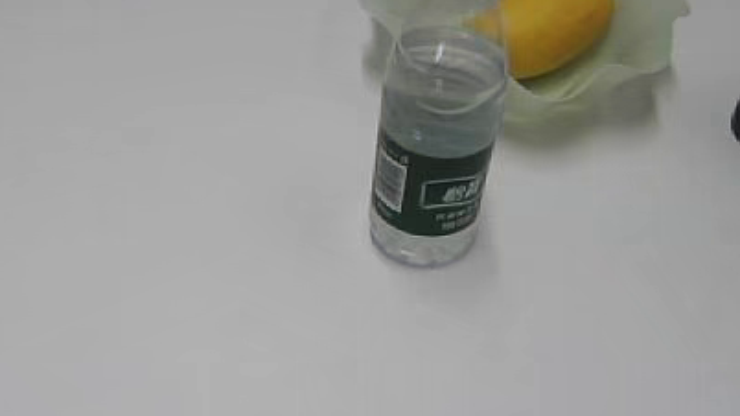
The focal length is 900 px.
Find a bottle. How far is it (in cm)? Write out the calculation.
Location: (444, 85)
Opposite edges: (386, 82), (502, 103)
Span in pixels = sqrt((502 - 386)^2 + (103 - 82)^2) = 118 px
Actual span ≈ 5.5 cm
Depth = focal length * actual span / span in pixels = 900 * 5.5 / 118 = 41.9 cm
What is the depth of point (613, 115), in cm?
58.5
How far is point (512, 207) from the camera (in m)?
0.520
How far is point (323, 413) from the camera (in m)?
0.416
